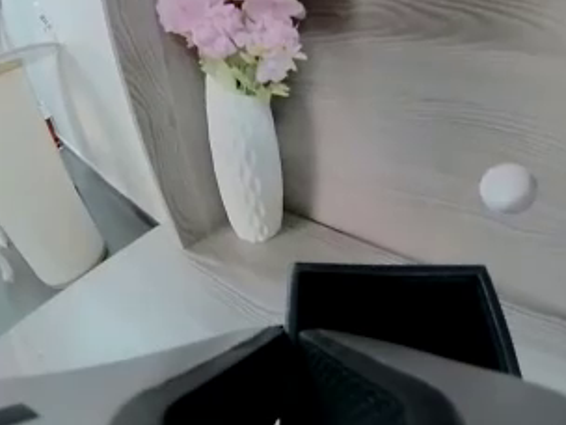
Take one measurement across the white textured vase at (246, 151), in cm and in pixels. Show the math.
Real size ~ 6.9 cm
Edges: (213, 157), (277, 147)
Size in the image = sqrt((277 - 213)**2 + (157 - 147)**2) = 65 px
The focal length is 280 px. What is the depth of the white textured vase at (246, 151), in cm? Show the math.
Depth = focal length * real size / size in the image = 280 * 6.9 / 65 = 29.7 cm
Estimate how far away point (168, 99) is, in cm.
26.6
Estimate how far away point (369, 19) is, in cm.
21.0
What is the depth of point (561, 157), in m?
0.171
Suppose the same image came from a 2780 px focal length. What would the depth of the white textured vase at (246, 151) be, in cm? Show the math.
Depth = focal length * real size / size in the image = 2780 * 6.9 / 65 = 295.1 cm
